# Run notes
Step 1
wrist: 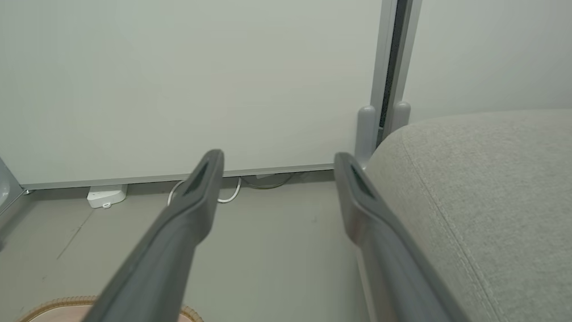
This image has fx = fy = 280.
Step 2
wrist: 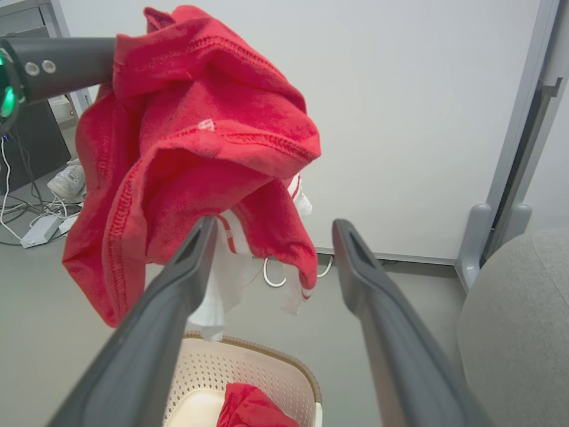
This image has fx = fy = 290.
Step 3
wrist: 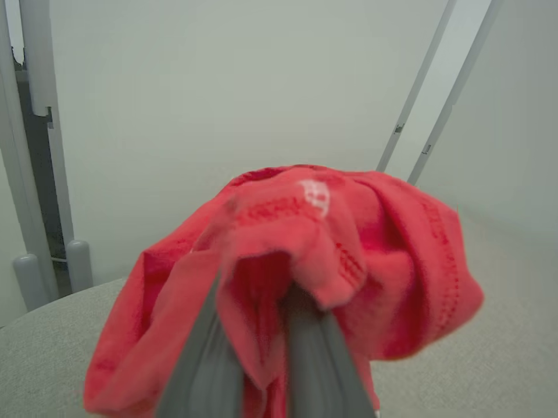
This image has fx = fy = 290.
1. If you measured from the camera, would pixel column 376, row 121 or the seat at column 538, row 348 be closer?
The seat at column 538, row 348
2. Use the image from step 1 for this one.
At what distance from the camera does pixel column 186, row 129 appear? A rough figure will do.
About 635 mm
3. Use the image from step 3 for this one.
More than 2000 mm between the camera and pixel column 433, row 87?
Nope
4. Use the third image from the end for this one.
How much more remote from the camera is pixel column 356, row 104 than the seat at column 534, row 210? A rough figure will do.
About 399 mm
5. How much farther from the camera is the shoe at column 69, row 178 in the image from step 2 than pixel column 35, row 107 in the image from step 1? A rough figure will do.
597 mm
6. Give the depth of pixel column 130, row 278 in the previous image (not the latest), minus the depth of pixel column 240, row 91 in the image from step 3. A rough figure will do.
-439 mm
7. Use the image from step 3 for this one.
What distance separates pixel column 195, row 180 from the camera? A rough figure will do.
About 620 mm
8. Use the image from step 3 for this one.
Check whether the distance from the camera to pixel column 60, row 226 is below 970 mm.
Yep
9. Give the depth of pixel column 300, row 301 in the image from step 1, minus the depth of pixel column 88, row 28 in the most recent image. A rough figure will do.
159 mm
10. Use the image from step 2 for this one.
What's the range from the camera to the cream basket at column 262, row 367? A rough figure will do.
About 474 mm
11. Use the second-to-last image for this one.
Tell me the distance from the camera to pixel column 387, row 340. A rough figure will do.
About 64 mm
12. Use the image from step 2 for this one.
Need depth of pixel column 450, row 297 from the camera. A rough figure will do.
About 721 mm
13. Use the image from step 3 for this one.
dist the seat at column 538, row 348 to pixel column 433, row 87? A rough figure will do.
About 804 mm
